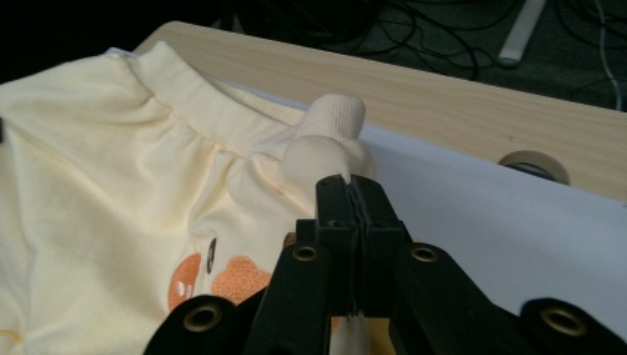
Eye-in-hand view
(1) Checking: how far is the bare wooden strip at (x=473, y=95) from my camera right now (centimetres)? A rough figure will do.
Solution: Approx. 30 centimetres.
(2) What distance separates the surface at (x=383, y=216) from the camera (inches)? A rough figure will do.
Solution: Approx. 3 inches.
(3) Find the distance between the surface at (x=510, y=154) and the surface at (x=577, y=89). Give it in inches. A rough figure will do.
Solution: Approx. 44 inches.
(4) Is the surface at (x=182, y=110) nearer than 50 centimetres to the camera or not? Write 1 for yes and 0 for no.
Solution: 1
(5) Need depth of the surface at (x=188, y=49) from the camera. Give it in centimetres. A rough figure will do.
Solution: Approx. 46 centimetres.
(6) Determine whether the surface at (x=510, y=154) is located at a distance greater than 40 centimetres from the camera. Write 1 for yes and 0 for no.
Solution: 0
